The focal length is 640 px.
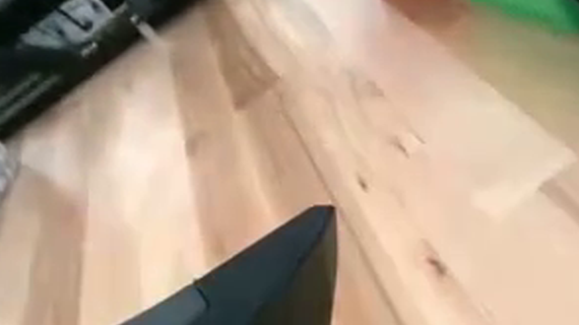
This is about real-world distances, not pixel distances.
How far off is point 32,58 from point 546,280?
638 millimetres

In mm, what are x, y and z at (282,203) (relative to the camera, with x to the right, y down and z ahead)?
(-2, 22, 362)

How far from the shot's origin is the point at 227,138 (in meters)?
0.457

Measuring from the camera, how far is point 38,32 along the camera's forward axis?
1.030 meters

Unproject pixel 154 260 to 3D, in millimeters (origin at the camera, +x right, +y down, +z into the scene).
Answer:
(-76, 57, 403)

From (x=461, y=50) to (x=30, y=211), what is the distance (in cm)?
38.7

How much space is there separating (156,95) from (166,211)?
193mm

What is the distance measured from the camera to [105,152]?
570 mm

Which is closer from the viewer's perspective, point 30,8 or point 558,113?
point 558,113

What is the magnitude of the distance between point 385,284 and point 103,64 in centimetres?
55.7

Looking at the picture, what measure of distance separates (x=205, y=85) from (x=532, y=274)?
0.370 meters

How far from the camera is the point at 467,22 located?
0.376 m

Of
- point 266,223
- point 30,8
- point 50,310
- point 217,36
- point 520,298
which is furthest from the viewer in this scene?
point 30,8

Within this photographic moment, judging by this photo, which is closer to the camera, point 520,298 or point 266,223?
point 520,298

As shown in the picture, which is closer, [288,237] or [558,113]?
[288,237]

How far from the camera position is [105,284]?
1.366ft

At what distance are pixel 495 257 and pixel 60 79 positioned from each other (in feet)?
1.990

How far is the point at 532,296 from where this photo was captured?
22.5 cm

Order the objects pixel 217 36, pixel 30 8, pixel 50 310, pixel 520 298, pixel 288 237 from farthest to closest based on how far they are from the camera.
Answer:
1. pixel 30 8
2. pixel 217 36
3. pixel 50 310
4. pixel 520 298
5. pixel 288 237

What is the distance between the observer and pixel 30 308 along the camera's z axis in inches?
17.80

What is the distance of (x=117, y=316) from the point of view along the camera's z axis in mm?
384

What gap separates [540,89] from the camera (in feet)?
0.973

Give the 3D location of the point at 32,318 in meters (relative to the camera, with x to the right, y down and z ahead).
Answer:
(-0.156, 0.096, 0.442)
